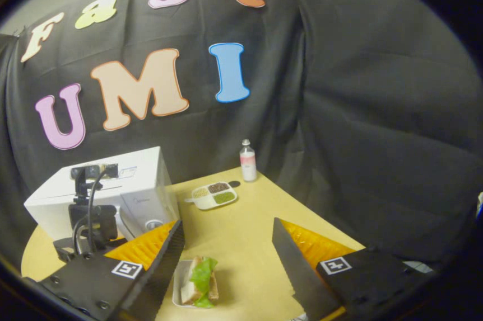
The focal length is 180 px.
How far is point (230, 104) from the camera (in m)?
0.729
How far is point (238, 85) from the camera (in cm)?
70.9
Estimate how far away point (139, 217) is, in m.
0.319
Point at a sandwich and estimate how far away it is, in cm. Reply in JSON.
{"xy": [204, 282], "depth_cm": 20.8}
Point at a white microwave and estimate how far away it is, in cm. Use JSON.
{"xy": [137, 192], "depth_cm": 30.6}
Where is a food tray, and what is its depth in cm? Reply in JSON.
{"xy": [212, 196], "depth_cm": 62.9}
